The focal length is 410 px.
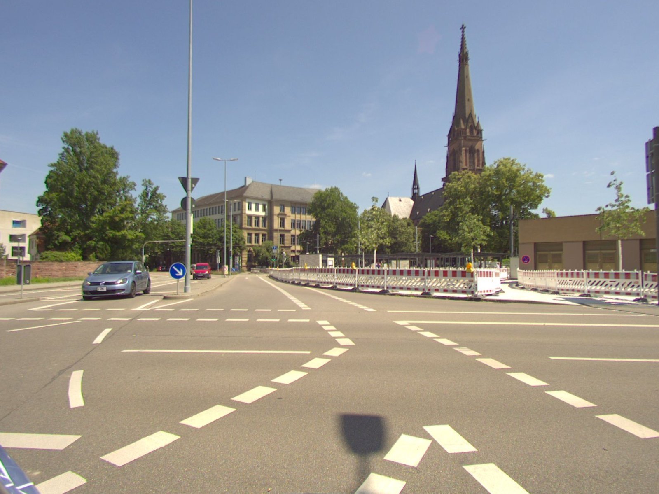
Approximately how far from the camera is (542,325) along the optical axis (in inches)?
352

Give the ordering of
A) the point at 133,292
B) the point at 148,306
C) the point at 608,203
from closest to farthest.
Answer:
the point at 148,306 → the point at 133,292 → the point at 608,203

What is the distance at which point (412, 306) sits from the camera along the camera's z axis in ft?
41.3

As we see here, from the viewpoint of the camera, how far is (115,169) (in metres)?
65.8

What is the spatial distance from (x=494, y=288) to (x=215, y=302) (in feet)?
37.2

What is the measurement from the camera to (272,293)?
18.3 m

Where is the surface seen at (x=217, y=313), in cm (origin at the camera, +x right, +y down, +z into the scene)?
(-291, 168, 1056)

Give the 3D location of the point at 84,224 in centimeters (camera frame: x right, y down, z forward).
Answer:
(-3806, -340, 6260)

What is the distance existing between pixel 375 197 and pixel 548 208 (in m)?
55.9

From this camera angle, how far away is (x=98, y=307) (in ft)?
39.3

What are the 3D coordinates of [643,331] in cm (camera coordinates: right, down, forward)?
(617, 162, 826)

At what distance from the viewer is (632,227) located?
20850 millimetres

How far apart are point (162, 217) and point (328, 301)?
2210 inches

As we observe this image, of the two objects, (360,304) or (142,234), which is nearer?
(360,304)

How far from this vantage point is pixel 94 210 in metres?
63.7

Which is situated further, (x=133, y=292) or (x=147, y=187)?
(x=147, y=187)

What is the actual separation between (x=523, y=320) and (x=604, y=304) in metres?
6.93

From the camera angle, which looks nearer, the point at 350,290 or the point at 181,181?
the point at 181,181

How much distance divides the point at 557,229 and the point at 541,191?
4671 cm

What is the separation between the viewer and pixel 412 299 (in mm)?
15730

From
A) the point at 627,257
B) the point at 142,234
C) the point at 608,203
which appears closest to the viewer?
the point at 608,203

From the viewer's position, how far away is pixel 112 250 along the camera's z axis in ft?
193

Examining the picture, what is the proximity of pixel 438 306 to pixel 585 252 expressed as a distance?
65.8 feet
